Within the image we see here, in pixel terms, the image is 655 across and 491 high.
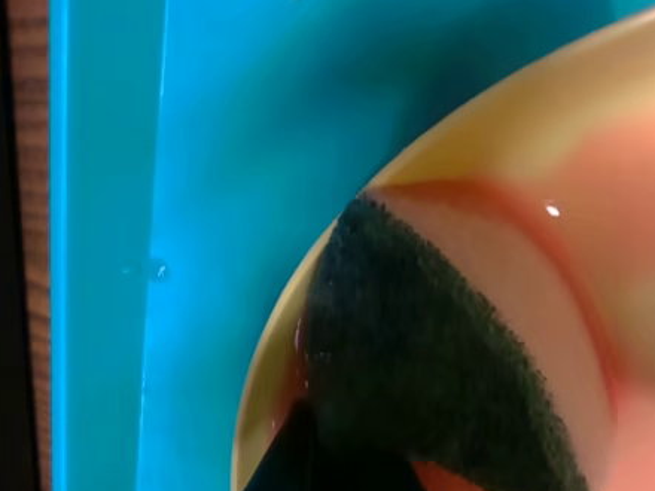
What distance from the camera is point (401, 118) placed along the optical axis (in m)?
0.09

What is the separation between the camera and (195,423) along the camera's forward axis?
121 mm

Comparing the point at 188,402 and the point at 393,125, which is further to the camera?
the point at 188,402

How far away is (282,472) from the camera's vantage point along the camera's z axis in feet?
0.21

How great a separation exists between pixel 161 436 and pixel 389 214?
94 mm

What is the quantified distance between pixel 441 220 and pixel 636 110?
0.117 feet

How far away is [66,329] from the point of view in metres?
0.11

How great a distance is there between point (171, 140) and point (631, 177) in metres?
0.09

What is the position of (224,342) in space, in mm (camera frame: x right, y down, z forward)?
(-24, 23, 113)

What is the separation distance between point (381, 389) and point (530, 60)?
6.0 cm

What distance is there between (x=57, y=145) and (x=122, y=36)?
0.03m

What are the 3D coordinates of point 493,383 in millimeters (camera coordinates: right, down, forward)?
(23, 19, 66)

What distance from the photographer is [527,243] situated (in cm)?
8.0

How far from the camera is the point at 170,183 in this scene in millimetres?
108

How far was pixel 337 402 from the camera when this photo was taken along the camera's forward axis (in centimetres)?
7.3

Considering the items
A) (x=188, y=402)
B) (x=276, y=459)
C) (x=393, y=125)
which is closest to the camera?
(x=276, y=459)

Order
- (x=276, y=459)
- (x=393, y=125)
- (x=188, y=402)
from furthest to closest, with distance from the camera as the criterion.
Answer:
1. (x=188, y=402)
2. (x=393, y=125)
3. (x=276, y=459)

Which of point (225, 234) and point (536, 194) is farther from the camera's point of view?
point (225, 234)

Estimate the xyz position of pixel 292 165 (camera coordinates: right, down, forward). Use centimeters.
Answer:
(-0.7, -1.6, 9.9)

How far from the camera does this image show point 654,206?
0.08m

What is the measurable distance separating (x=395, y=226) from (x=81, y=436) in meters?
0.10

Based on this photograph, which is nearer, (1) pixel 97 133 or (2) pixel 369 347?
(2) pixel 369 347

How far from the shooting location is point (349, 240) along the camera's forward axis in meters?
0.07
